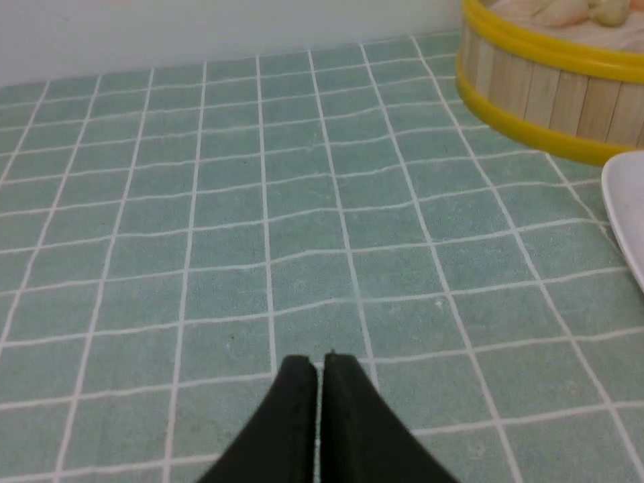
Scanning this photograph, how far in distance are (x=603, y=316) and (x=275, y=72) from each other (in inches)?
13.63

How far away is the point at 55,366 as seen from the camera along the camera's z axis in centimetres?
30.2

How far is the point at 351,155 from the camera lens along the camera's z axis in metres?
0.429

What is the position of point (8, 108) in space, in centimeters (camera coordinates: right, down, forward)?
(-27.1, -11.5, 52.0)

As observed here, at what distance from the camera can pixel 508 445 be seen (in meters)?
0.256

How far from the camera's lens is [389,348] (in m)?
0.298

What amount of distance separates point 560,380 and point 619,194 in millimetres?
126

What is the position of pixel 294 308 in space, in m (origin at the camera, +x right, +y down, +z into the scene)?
(-0.015, 0.036, 0.322)

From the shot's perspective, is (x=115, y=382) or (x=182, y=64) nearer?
(x=115, y=382)

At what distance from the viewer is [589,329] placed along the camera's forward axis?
0.982 ft

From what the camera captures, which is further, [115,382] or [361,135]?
[361,135]

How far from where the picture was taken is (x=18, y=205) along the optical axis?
0.410 metres

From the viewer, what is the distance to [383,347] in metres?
0.298

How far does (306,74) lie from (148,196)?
0.195 metres

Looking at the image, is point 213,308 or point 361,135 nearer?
point 213,308

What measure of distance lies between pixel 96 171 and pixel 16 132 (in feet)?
0.344

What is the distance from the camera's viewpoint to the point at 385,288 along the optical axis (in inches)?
12.91
